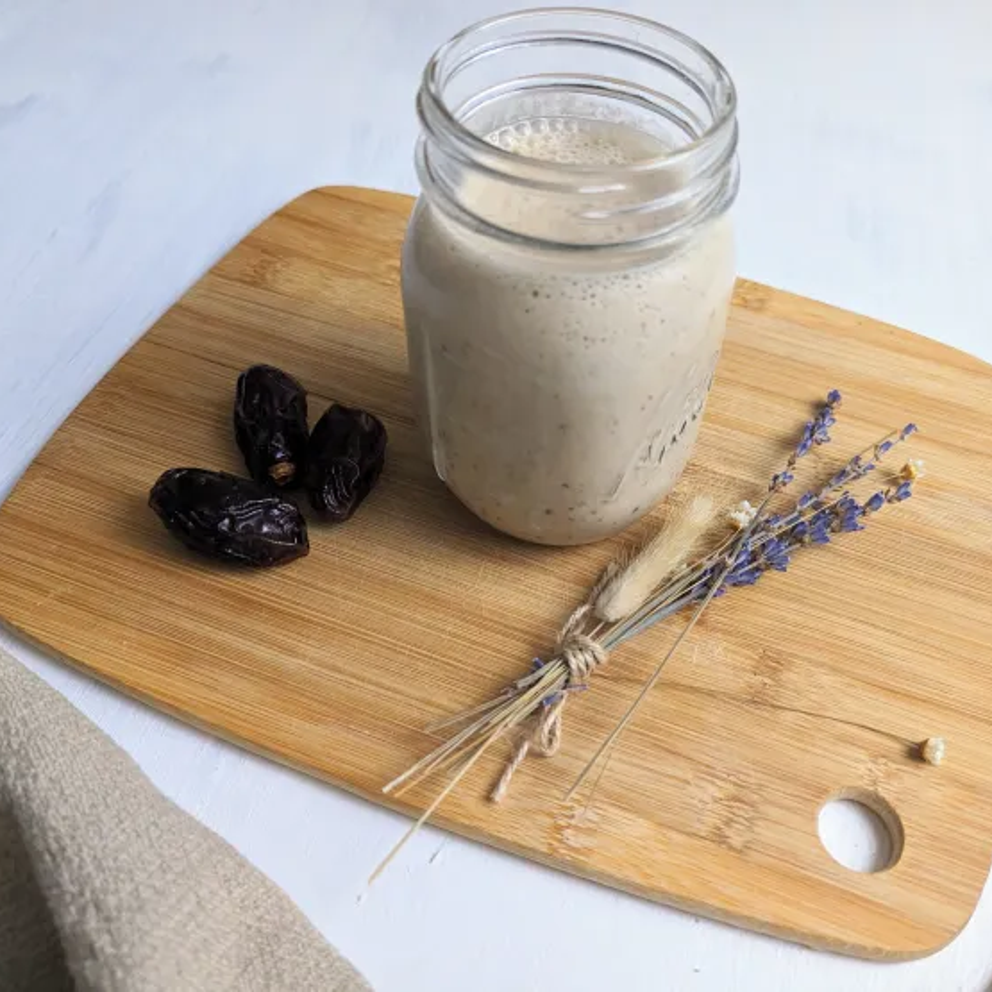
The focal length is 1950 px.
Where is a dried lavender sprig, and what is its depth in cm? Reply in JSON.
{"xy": [808, 440], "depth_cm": 50.8}
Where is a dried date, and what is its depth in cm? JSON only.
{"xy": [229, 517], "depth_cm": 46.1}
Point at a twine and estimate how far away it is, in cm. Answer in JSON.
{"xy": [551, 712], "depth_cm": 44.6}
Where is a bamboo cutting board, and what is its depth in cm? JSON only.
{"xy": [512, 597], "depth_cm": 47.4}
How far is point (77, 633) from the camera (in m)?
0.458
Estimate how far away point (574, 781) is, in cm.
44.1
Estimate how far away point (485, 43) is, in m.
0.449
